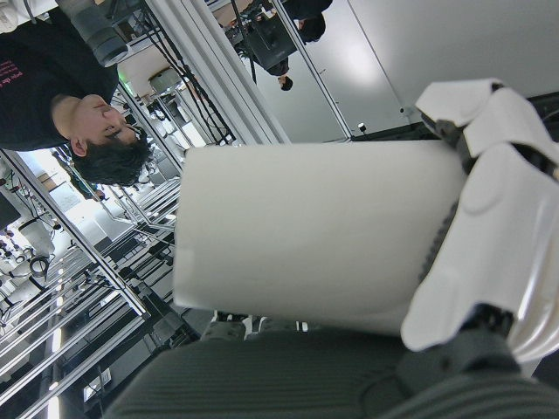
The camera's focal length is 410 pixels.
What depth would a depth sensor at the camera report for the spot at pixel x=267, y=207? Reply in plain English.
Estimated at 11.5cm.

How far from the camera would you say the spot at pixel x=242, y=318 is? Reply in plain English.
Estimated at 14.0cm.

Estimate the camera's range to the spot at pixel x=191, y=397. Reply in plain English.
8.4cm, roughly.

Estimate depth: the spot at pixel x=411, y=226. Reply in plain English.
10.8cm or so.

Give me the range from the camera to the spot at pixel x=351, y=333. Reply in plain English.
About 11.8cm.

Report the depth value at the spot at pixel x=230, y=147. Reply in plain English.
12.7cm, roughly.

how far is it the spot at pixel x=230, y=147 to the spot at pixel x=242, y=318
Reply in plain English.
5.8cm

